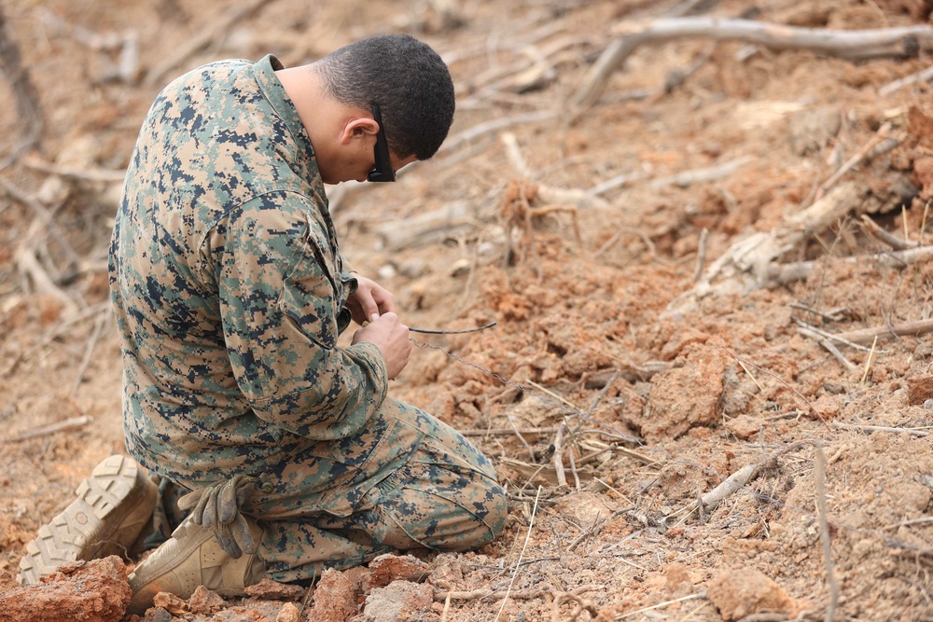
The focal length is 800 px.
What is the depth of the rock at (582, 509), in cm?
280.9
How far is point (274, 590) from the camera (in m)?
2.676
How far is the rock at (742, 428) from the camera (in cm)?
286.7
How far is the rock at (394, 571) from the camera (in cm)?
262.3
